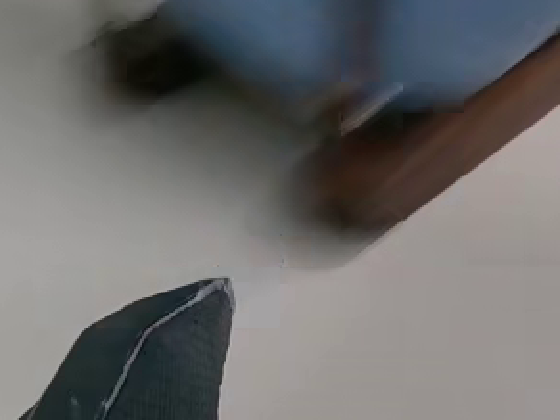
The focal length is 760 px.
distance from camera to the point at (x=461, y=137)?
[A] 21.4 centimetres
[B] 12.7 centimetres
[A]
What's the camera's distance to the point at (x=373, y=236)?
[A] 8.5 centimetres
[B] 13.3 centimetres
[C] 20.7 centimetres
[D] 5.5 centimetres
[C]
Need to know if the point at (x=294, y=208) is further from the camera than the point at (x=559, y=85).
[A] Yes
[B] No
[B]
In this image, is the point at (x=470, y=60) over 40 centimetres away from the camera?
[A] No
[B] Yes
[A]
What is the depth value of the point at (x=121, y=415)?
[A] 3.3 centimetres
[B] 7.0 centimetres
[B]
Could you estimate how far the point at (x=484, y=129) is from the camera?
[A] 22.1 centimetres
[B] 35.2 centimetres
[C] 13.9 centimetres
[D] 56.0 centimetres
[A]
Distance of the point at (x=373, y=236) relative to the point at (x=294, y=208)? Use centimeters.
2.4 centimetres
